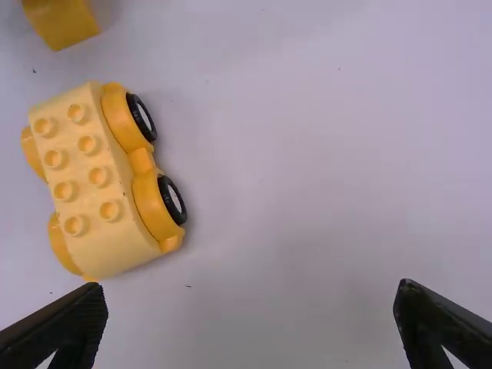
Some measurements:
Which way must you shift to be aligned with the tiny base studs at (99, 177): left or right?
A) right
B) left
B
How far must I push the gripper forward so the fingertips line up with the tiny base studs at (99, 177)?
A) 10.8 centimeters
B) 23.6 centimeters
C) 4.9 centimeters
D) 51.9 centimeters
C
